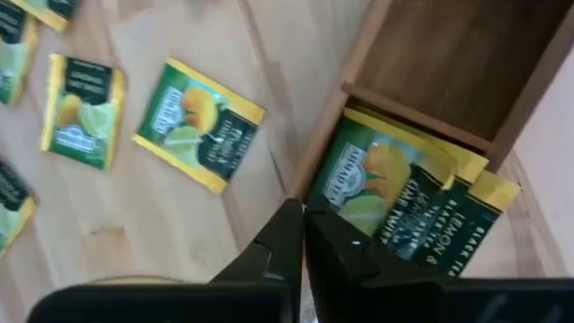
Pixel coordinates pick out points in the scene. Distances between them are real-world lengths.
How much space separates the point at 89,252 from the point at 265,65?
0.205 metres

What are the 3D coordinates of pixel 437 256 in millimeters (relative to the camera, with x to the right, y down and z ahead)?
(63, 40, 140)

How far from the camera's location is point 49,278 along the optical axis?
0.894ft

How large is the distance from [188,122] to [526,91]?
0.598ft

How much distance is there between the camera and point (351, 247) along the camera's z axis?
0.072 m

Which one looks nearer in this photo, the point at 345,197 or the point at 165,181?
the point at 345,197

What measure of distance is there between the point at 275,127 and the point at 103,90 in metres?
0.130

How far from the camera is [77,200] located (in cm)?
25.4

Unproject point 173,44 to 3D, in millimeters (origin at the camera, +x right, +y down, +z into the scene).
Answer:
(-77, -79, 217)

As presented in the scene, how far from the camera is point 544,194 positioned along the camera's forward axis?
0.583 feet

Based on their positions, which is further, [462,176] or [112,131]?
[112,131]

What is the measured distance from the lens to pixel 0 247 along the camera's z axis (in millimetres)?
277

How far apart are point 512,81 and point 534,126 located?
3.0 cm

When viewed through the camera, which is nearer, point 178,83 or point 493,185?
point 493,185

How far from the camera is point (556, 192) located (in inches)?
6.94

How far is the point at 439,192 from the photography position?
0.135 meters

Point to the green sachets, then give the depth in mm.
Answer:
(397, 199), 145 mm

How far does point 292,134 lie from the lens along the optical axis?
0.675 feet
